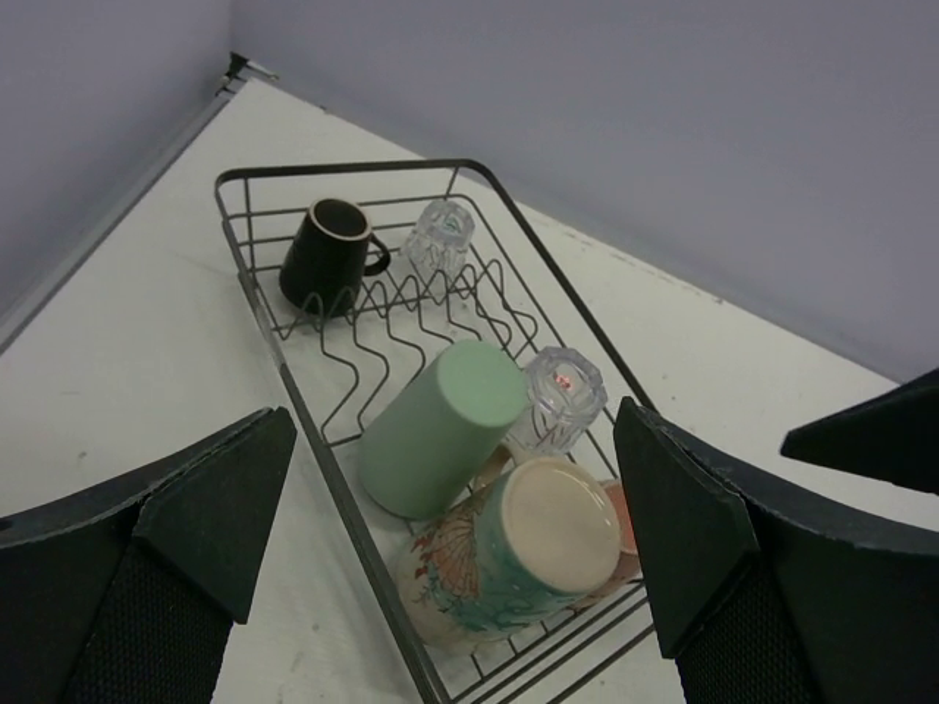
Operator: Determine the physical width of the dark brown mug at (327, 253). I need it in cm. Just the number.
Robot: 5.9
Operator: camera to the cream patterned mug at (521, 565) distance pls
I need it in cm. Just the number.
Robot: 27.7
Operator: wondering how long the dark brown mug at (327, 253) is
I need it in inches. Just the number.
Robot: 3.6
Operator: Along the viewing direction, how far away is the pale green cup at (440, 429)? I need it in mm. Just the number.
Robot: 331
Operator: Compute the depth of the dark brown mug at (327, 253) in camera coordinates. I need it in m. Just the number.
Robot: 0.427
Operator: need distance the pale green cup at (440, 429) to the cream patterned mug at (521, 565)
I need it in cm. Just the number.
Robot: 9.1
